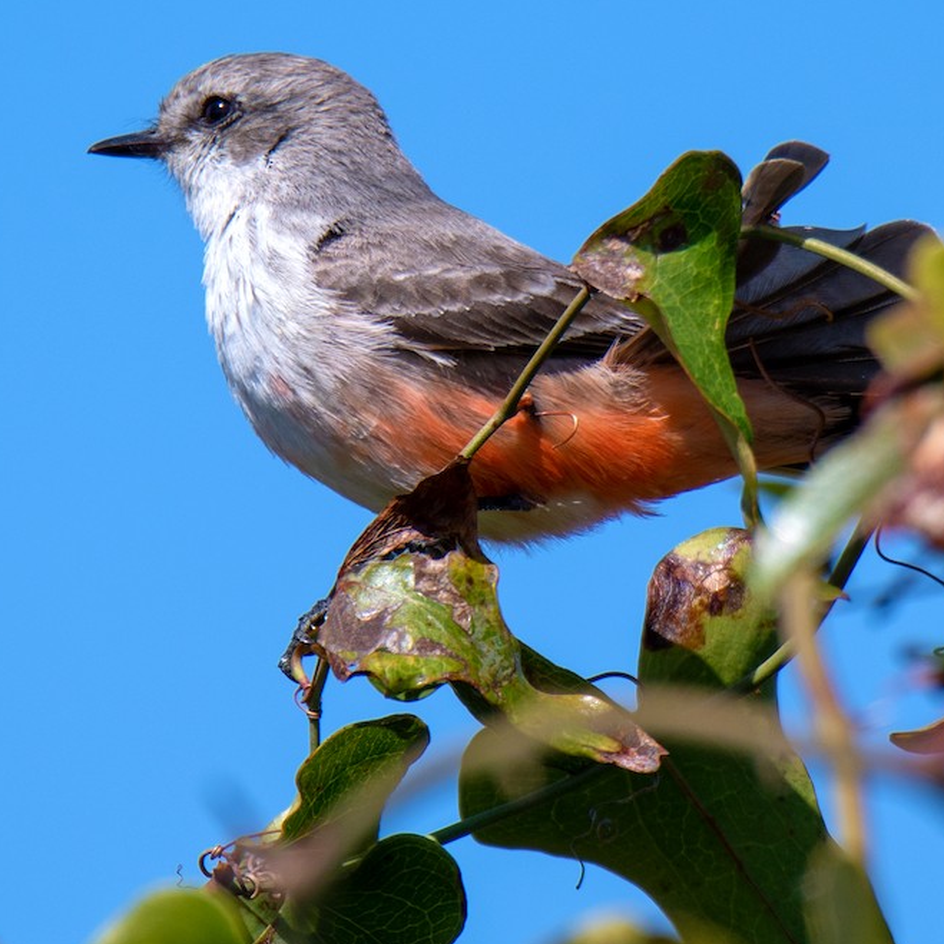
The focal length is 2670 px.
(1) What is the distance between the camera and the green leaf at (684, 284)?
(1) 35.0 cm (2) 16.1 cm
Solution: (1) 35.0 cm
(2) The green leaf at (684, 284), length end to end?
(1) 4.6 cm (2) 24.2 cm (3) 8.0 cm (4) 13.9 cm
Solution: (1) 4.6 cm
